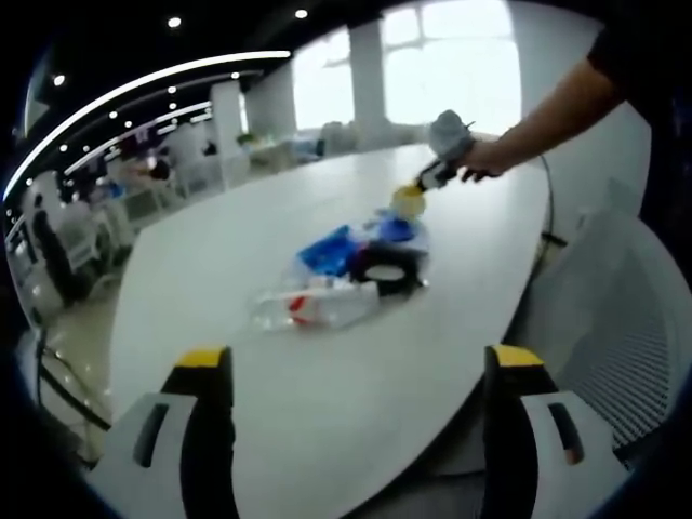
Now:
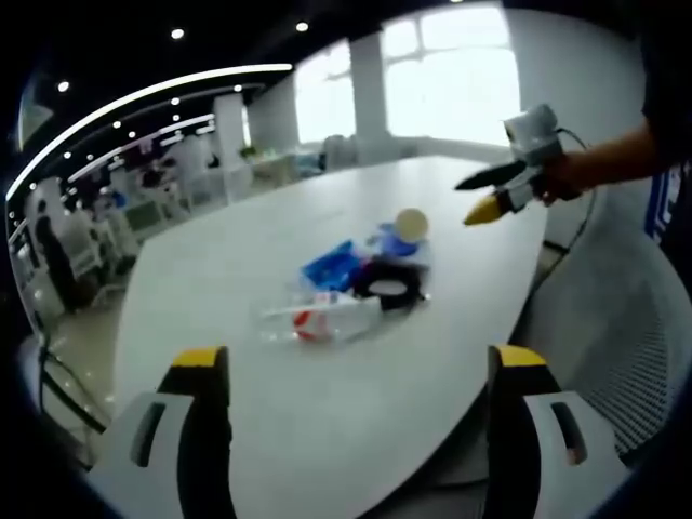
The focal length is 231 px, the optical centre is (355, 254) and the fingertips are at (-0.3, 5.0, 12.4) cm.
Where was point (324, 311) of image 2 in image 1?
[320, 296]
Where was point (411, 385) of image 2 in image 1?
[409, 373]
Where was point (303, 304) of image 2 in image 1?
[298, 289]
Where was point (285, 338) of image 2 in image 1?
[281, 325]
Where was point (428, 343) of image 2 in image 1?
[426, 329]
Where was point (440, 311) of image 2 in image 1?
[438, 297]
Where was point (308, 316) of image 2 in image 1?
[304, 301]
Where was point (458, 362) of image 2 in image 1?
[457, 350]
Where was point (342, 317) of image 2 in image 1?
[338, 303]
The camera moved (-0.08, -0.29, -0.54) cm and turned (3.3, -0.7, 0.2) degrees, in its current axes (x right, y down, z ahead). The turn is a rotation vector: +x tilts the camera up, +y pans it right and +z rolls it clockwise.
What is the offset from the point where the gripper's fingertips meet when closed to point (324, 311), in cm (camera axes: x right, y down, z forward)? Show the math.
In image 1: (320, 296)
Lens distortion: small
With the camera's turn undone = (320, 296) rotated by (-3.3, 0.7, -0.2) degrees = (323, 310)
Disparity in x = 323 - 324 = -1 px, too small to triangulate
Estimated depth ≈ 27.8 cm
Right of the camera ≈ -3.8 cm
Down from the camera ≈ 7.1 cm
From the fingertips = (right, down, depth) - fingertips = (-3.8, 7.1, 27.8) - (-0.3, 5.0, 12.4) = (-3.5, 2.1, 15.4) cm
Between the fingers? no
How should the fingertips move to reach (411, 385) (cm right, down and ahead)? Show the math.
In image 1: (409, 373)
Lens distortion: too large to triangulate
Estimated depth ≈ 22.5 cm
Right of the camera ≈ 6.4 cm
Down from the camera ≈ 14.8 cm
From the fingertips = (right, down, depth) - fingertips = (6.4, 14.8, 22.5) - (-0.3, 5.0, 12.4) = (6.7, 9.8, 10.1) cm
Between the fingers? no
